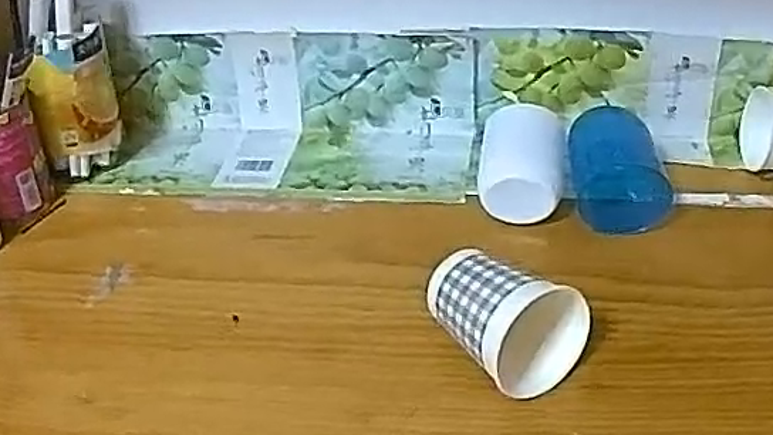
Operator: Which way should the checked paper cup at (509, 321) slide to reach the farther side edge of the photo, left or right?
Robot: left
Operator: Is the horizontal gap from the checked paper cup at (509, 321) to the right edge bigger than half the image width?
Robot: no
